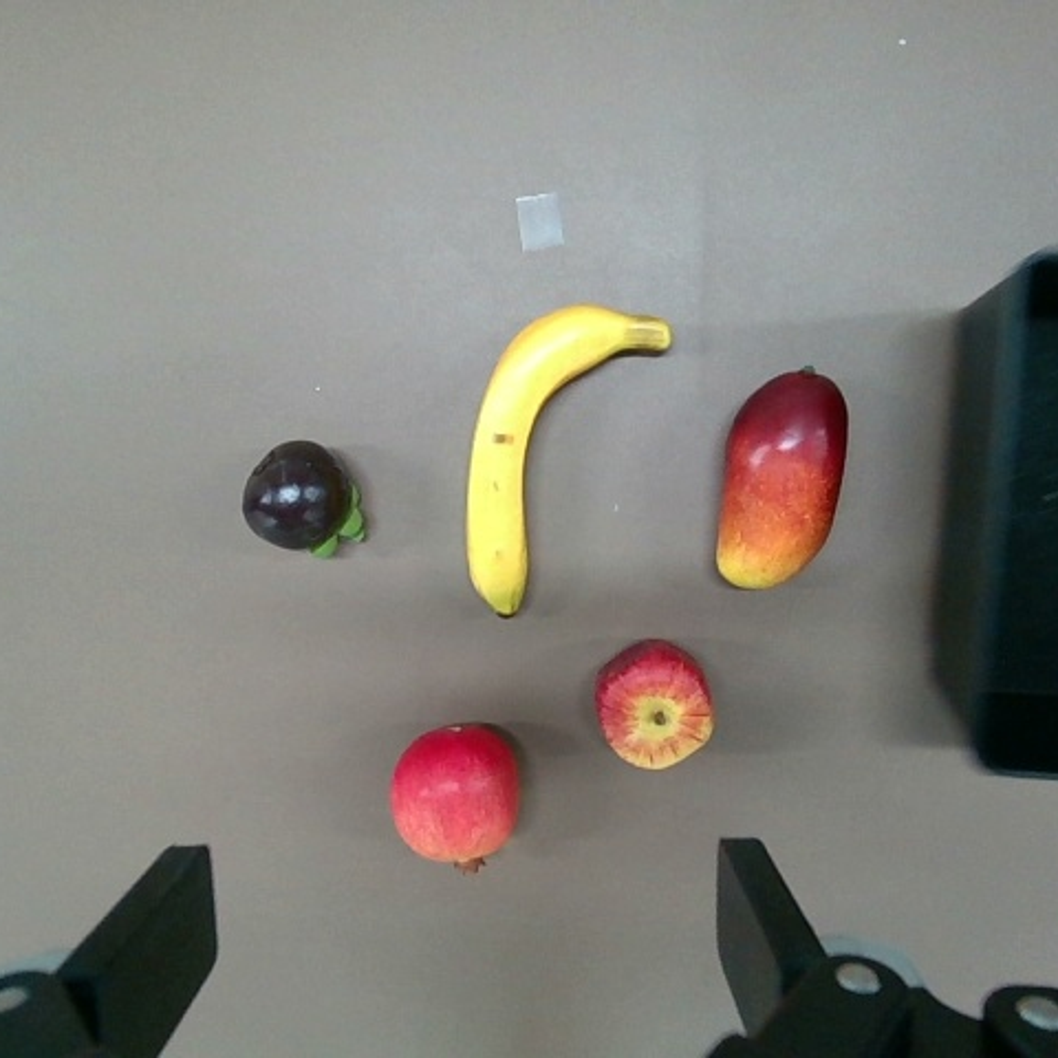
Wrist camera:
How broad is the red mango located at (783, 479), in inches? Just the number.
2.4
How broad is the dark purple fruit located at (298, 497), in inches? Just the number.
2.3
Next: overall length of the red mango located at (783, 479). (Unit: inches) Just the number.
4.5
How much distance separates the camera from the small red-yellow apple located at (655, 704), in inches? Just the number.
18.3
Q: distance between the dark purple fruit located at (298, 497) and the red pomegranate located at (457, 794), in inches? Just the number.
7.4
